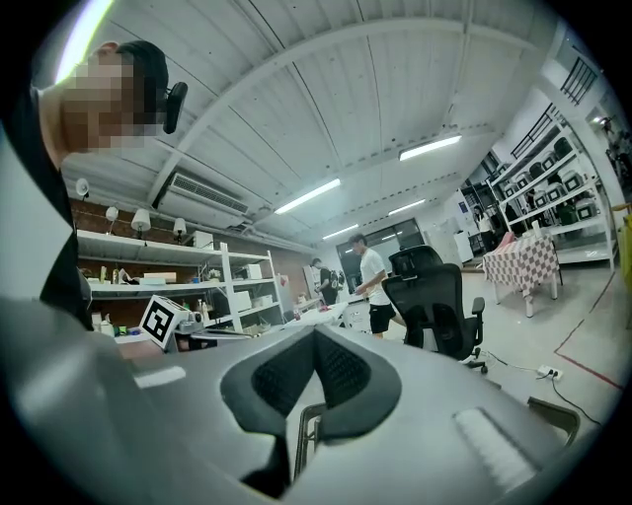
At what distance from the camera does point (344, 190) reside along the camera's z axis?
123.11 inches

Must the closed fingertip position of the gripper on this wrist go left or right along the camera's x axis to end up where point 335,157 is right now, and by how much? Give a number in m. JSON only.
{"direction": "right", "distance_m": 0.349}

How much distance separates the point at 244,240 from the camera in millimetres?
3311

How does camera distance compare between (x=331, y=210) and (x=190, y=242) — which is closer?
(x=190, y=242)

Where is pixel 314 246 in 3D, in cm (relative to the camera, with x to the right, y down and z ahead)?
(3.2, -29.7, 577.4)

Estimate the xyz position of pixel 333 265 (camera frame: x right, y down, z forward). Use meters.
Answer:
(0.729, 0.453, 5.486)

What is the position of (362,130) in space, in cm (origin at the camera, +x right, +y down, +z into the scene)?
(68.9, -172.7, 167.8)

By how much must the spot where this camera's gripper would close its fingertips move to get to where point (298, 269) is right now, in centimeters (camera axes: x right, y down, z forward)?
(-52.5, 52.0, 513.9)

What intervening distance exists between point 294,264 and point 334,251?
1.575 m

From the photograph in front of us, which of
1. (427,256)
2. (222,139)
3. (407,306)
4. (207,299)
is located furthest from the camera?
(207,299)

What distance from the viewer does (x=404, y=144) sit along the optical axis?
1.994 m

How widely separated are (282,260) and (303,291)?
52.20 inches

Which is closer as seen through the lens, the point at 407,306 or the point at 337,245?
the point at 407,306

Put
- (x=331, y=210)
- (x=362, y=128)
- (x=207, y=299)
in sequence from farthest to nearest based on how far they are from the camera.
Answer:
(x=331, y=210) > (x=207, y=299) > (x=362, y=128)

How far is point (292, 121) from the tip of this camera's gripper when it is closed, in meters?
2.061

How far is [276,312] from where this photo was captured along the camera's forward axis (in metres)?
2.608

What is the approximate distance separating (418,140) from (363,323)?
381.3cm

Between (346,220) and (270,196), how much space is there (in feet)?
9.048

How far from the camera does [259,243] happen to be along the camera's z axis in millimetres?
3771

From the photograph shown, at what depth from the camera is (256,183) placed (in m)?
2.233

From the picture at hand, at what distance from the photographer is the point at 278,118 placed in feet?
4.299

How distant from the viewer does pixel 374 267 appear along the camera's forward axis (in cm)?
159.5

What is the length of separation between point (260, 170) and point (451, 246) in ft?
20.100

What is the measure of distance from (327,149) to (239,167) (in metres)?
1.296

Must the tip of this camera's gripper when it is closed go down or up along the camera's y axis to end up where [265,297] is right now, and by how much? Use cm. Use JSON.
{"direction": "down", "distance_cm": 67.4}

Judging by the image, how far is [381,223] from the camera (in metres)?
5.334
